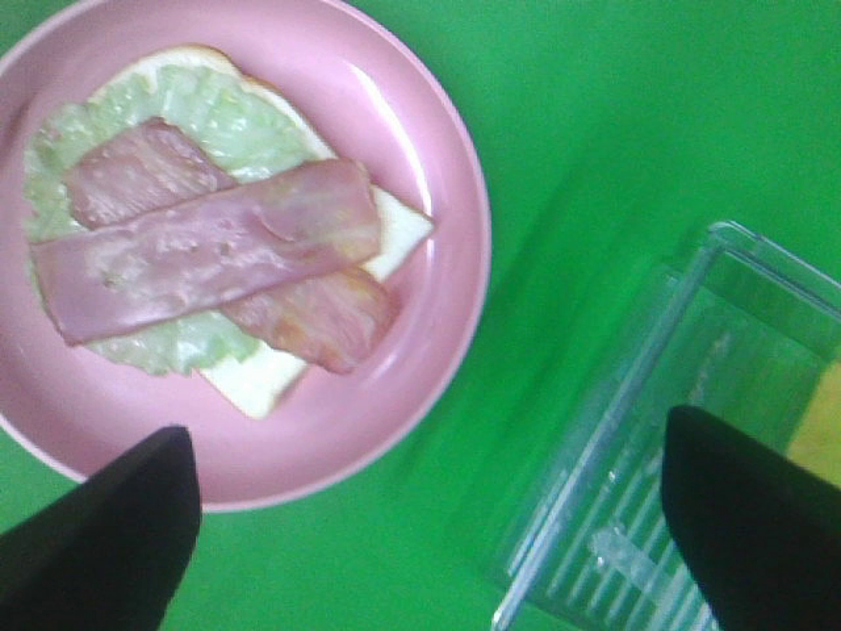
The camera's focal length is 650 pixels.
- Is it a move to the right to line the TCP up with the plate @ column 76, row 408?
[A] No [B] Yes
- A
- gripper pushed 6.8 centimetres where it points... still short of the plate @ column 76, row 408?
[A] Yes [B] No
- A
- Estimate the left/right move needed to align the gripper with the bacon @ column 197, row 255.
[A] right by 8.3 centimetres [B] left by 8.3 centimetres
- B
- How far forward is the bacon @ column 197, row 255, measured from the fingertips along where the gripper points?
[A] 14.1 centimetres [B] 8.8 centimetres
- A
